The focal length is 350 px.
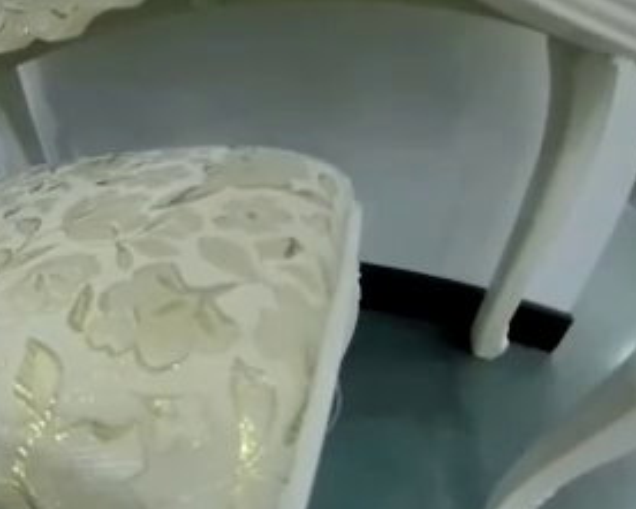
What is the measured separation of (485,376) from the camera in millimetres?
656

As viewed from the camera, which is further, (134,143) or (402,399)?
(134,143)

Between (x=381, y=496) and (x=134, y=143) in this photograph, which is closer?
(x=381, y=496)

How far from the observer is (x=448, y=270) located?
71.8 cm

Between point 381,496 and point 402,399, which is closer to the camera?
point 381,496

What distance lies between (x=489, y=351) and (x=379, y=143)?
16.41 inches

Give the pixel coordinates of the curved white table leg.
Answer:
[630, 418]

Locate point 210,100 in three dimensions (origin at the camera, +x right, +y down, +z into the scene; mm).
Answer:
(-166, -278, 620)

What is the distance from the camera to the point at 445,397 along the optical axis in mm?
603

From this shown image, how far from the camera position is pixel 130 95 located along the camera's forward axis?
617mm

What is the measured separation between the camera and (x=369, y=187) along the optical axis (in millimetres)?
671

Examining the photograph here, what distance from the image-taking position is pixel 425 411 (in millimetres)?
574

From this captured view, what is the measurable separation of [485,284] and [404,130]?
31.8 cm

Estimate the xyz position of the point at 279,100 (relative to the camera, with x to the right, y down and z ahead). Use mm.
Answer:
(-50, -257, 614)

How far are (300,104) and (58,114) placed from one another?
0.485 metres

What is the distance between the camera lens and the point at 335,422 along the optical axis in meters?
0.528

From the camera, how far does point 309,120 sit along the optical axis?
0.628 m

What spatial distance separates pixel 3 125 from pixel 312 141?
0.578 m
